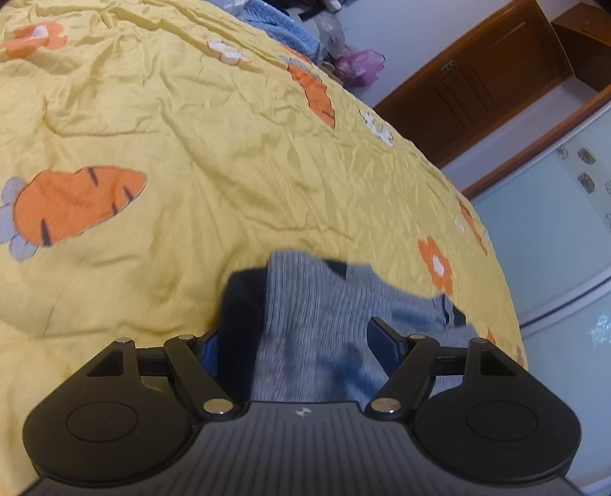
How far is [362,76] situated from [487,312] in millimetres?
1804

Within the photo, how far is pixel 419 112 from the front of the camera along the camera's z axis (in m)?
2.063

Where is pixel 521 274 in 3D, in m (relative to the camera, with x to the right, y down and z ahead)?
(0.964, 0.092, 0.983)

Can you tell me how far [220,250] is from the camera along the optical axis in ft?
0.545

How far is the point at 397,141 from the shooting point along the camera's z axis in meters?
0.578

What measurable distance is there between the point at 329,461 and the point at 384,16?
2.386m

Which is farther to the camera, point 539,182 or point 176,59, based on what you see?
point 539,182

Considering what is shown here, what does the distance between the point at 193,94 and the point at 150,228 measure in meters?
0.143

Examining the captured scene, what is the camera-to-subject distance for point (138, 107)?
16.7 centimetres

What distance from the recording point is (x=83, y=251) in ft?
0.359

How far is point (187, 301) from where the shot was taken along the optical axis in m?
0.139

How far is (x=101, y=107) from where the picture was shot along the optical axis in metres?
0.144

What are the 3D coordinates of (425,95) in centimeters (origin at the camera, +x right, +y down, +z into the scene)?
(100.7, -129.3, 192.7)

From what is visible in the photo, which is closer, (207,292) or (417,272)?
(207,292)

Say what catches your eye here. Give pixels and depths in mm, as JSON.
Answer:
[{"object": "small grey knitted sweater", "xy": [317, 327], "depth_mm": 161}]

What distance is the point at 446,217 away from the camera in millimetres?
552

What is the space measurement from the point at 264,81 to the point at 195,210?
0.236 metres

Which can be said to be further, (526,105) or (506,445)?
(526,105)
